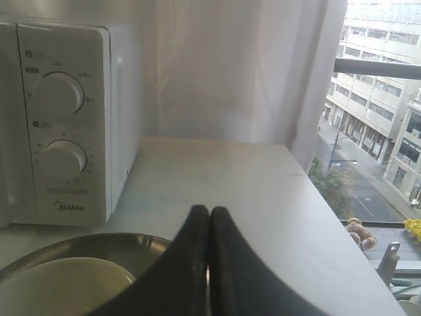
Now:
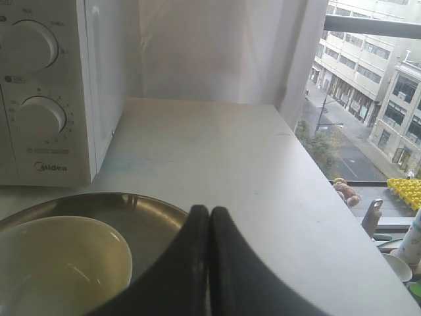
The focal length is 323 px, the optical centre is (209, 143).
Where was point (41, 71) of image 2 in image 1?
[66, 117]
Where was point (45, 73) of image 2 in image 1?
[70, 119]
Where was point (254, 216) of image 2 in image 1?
[266, 260]
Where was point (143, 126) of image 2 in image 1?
[157, 164]
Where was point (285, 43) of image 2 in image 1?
[296, 85]
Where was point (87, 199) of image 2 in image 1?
[102, 239]
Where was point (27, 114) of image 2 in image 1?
[51, 157]
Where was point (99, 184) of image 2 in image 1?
[113, 224]
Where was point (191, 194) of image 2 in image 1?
hidden
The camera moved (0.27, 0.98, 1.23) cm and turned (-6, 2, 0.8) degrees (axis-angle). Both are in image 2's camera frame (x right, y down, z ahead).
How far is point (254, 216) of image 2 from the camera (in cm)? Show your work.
In image 1: (266, 260)
Lens distortion: small
Without the rotation = (266, 260) rotated by (6, -2, -0.8) degrees = (254, 222)
Parallax in y = 222 - 216 = 6 px, too small to triangulate
Estimated depth ~ 37.5 cm
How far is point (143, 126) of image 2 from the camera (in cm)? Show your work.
In image 1: (157, 164)
Lens distortion: small
Without the rotation = (157, 164) rotated by (6, -2, -0.8) degrees = (146, 131)
Parallax in y = 131 - 126 = 5 px, too small to triangulate
Estimated depth ~ 57.2 cm
